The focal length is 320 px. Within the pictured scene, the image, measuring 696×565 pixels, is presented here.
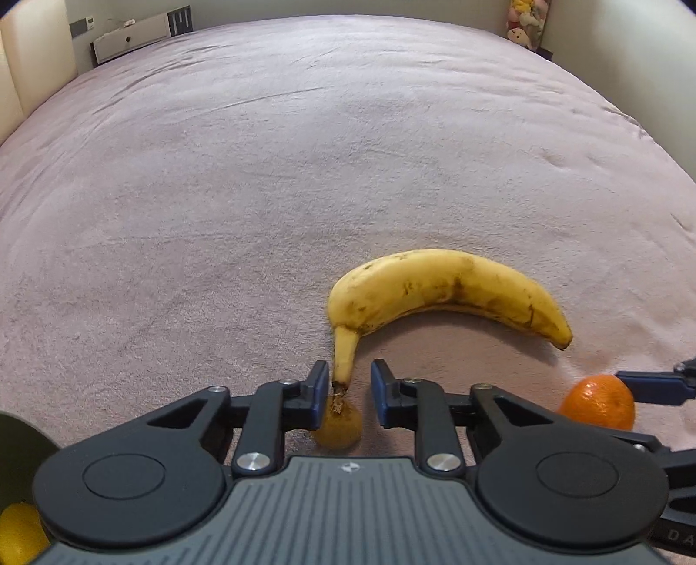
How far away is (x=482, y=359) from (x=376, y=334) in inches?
2.62

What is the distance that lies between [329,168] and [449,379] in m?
0.208

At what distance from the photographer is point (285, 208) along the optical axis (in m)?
0.250

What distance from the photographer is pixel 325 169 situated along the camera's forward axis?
0.282 metres

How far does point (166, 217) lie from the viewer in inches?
9.65

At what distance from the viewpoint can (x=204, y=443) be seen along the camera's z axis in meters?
0.067

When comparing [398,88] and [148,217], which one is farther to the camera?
[398,88]

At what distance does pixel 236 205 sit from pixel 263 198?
0.078 ft

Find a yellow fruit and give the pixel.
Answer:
(20, 538)

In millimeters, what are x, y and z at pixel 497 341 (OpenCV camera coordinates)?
(92, 32, 187)

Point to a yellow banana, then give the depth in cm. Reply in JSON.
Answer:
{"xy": [453, 291], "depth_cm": 18.0}

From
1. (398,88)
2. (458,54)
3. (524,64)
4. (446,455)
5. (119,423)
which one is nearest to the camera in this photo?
(446,455)

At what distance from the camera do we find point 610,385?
0.125 meters

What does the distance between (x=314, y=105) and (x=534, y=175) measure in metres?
0.279

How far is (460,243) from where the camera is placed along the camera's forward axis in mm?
232

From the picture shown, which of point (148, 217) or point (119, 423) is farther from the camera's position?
point (148, 217)

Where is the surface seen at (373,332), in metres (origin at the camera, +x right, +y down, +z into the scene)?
(0.014, 0.025, 0.190)

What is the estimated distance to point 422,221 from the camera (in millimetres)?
244

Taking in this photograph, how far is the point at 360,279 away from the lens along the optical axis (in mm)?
177

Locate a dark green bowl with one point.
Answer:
(17,443)

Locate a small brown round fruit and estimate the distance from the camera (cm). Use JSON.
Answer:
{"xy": [338, 427], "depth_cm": 14.8}
